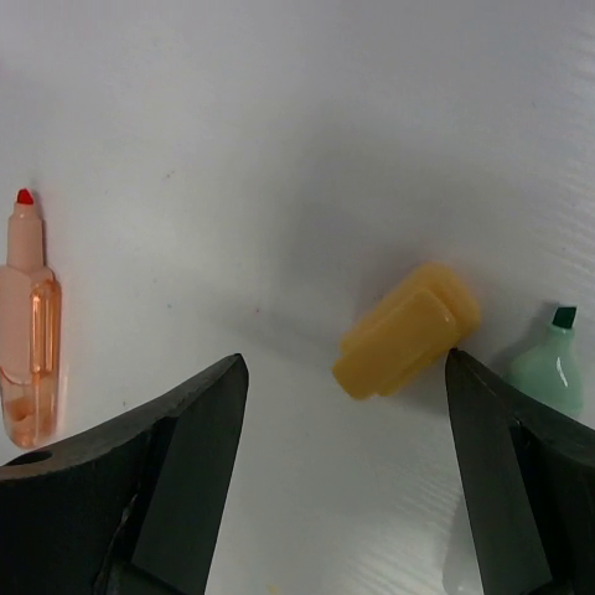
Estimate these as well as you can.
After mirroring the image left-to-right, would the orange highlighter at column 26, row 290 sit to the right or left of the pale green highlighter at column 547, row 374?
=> right
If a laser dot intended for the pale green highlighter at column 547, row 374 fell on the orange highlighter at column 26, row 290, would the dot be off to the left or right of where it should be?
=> left
